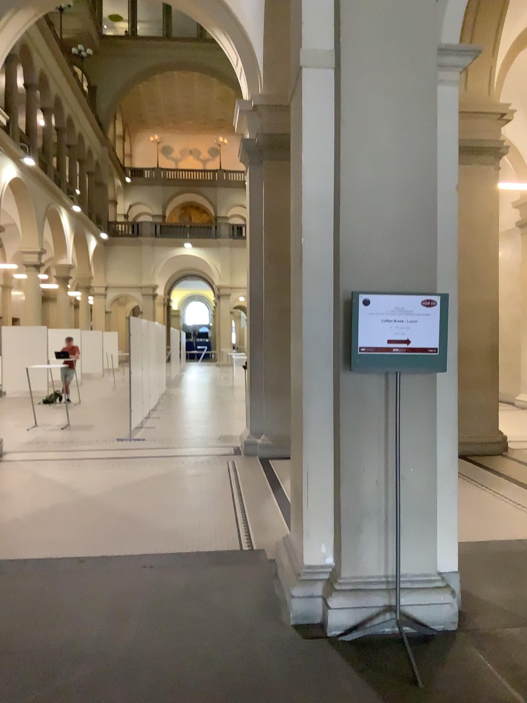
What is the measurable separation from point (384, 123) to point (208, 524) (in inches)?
127

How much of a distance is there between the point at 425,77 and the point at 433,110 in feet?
0.59

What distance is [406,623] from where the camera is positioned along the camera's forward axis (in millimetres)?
3123

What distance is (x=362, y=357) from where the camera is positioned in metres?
2.98

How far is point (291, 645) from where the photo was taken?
301cm

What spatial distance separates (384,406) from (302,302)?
744 millimetres

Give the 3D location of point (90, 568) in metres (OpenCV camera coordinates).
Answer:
(-1.16, 1.52, 3.97)

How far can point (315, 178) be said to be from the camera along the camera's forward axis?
332cm

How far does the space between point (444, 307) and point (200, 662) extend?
7.07 feet

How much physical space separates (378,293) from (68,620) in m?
2.48

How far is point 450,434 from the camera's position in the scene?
3.42 metres

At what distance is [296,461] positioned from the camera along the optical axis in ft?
11.2

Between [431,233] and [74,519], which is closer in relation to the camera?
[431,233]

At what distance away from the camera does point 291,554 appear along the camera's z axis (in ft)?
11.3

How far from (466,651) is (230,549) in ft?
6.09

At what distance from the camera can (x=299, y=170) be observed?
339 cm

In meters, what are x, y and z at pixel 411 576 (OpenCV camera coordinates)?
(0.82, 1.28, 3.24)

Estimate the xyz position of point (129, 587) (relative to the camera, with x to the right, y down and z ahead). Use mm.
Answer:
(-834, 1524, 3678)

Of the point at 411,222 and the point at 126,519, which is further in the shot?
the point at 126,519

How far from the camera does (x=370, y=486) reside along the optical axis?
3217mm

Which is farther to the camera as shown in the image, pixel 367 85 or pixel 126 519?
pixel 126 519
